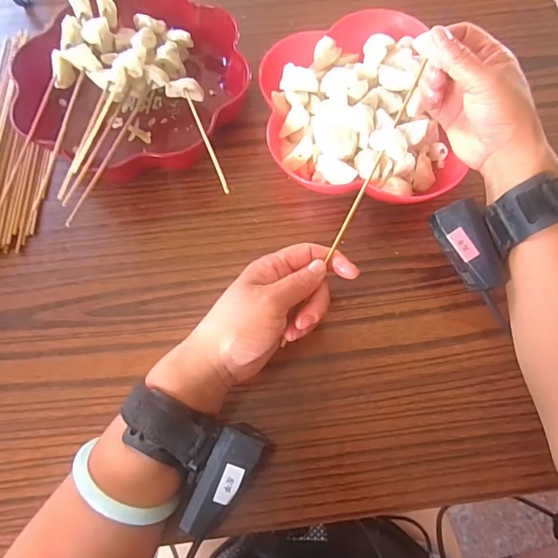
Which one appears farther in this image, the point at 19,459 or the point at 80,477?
the point at 19,459

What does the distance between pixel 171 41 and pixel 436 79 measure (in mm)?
254

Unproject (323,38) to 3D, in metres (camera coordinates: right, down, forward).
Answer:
(0.043, -0.229, 0.426)

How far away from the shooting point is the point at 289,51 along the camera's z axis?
0.42 m

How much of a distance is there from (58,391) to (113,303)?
3.00 inches

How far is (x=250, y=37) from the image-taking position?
46.6 cm

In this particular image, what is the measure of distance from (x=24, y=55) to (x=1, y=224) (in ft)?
0.51

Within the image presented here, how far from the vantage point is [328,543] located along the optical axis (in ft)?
1.39

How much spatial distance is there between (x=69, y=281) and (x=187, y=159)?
0.471 feet

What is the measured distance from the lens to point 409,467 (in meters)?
0.32

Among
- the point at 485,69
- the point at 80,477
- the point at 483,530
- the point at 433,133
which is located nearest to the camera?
the point at 80,477

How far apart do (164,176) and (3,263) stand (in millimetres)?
154

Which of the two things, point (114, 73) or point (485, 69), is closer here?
point (485, 69)

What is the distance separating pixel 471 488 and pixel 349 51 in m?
0.39

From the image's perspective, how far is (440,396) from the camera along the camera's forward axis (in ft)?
1.10

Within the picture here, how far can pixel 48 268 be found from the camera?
0.39 metres

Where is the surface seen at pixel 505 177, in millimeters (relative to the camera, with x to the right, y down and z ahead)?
(166, -74, 321)

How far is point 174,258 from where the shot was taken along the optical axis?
0.39m

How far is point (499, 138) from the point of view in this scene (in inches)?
12.50

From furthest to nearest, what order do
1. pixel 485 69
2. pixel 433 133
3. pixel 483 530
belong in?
pixel 483 530 > pixel 433 133 > pixel 485 69

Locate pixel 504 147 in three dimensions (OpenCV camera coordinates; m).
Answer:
(0.164, -0.095, 0.318)

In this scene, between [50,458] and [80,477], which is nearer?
[80,477]

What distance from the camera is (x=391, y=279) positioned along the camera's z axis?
371 mm
